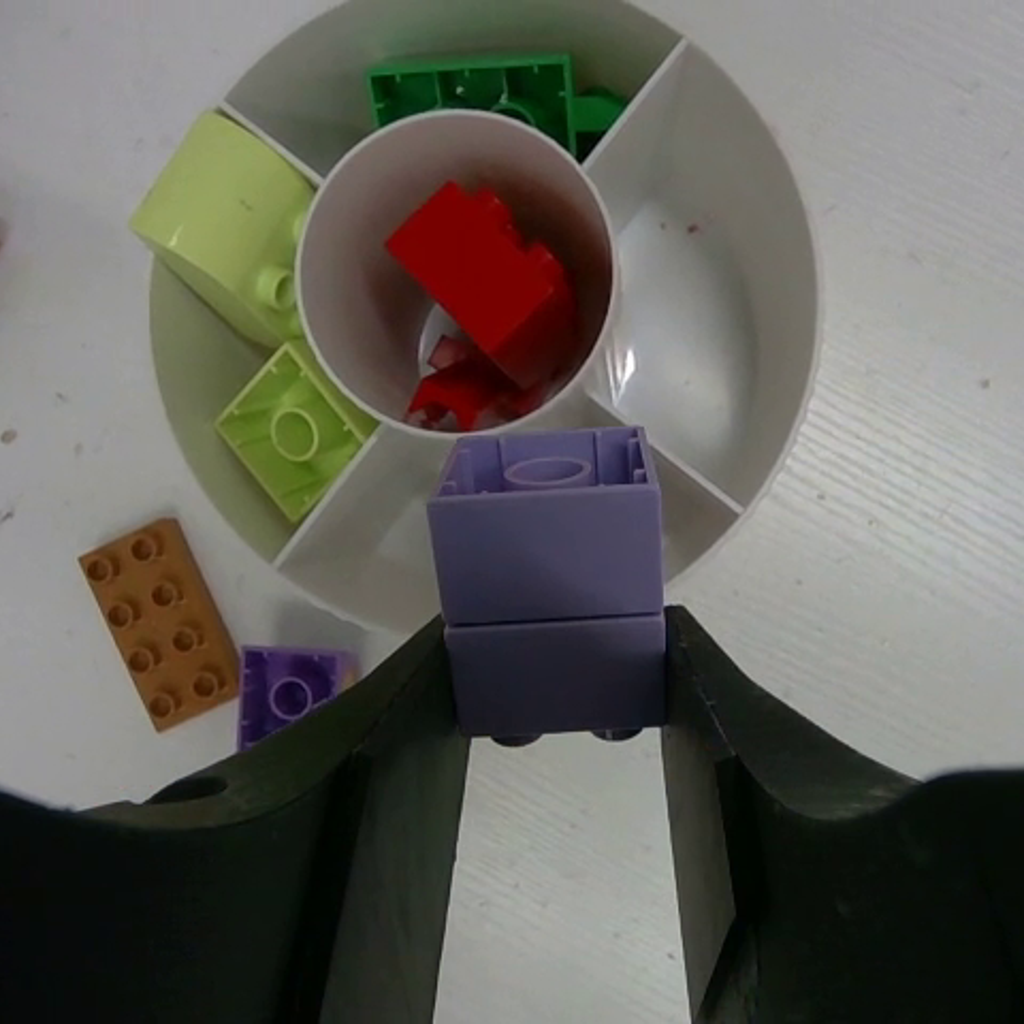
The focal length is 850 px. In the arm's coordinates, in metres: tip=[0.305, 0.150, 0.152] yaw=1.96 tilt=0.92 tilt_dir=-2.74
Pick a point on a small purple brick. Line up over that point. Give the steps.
Small purple brick: pixel (577, 673)
Going straight down, the gripper lands at: (567, 626)
Error right in the image ≈ 0.003 m
Error up in the image ≈ -0.005 m
Image right, in the arm's axes = (cos(yaw), sin(yaw)) = (cos(1.96), sin(1.96)) = (-0.379, 0.925)
Image up, in the arm's axes = (-sin(yaw), cos(yaw)) = (-0.925, -0.379)
Move = error right * image right + error up * image up = 0.003 * (-0.379, 0.925) + (-0.005) * (-0.925, -0.379) = (0.003, 0.005) m
Target = tip + move = (0.305, 0.150) + (0.003, 0.005) = (0.308, 0.155) m
Length of the move = sqrt(0.003^2 + 0.005^2) = 0.006 m
Lined up before moving (within 0.02 m)? 0.006 < 0.02, so yes
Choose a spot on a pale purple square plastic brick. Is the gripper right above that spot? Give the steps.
Pale purple square plastic brick: pixel (542, 521)
Going straight down, the gripper lands at: (567, 626)
Error right in the image ≈ 0.000 m
Error up in the image ≈ 0.017 m
Image right, in the arm's axes = (cos(yaw), sin(yaw)) = (cos(1.96), sin(1.96)) = (-0.379, 0.925)
Image up, in the arm's axes = (-sin(yaw), cos(yaw)) = (-0.925, -0.379)
Move = error right * image right + error up * image up = 0.000 * (-0.379, 0.925) + 0.017 * (-0.925, -0.379) = (-0.016, -0.006) m
Target = tip + move = (0.305, 0.150) + (-0.016, -0.006) = (0.289, 0.144) m
Length of the move = sqrt((-0.016)^2 + (-0.006)^2) = 0.017 m
Lined up (within 0.02 m)? 0.017 < 0.02, so yes
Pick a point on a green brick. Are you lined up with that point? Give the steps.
Green brick: pixel (291, 427)
Going straight down, the gripper lands at: (567, 626)
Error right in the image ≈ -0.068 m
Error up in the image ≈ 0.044 m
Image right, in the arm's axes = (cos(yaw), sin(yaw)) = (cos(1.96), sin(1.96)) = (-0.379, 0.925)
Image up, in the arm's axes = (-sin(yaw), cos(yaw)) = (-0.925, -0.379)
Move = error right * image right + error up * image up = -0.068 * (-0.379, 0.925) + 0.044 * (-0.925, -0.379) = (-0.015, -0.080) m
Target = tip + move = (0.305, 0.150) + (-0.015, -0.080) = (0.290, 0.070) m
Length of the move = sqrt((-0.015)^2 + (-0.080)^2) = 0.081 m
Lined up (within 0.02 m)? 0.081 >= 0.02, so no
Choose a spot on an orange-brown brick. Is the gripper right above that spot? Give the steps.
Orange-brown brick: pixel (163, 619)
Going straight down, the gripper lands at: (567, 626)
Error right in the image ≈ -0.140 m
Error up in the image ≈ -0.005 m
Image right, in the arm's axes = (cos(yaw), sin(yaw)) = (cos(1.96), sin(1.96)) = (-0.379, 0.925)
Image up, in the arm's axes = (-sin(yaw), cos(yaw)) = (-0.925, -0.379)
Move = error right * image right + error up * image up = -0.140 * (-0.379, 0.925) + (-0.005) * (-0.925, -0.379) = (0.058, -0.128) m
Target = tip + move = (0.305, 0.150) + (0.058, -0.128) = (0.363, 0.022) m
Length of the move = sqrt(0.058^2 + (-0.128)^2) = 0.141 m
Lined up (within 0.02 m)? 0.141 >= 0.02, so no
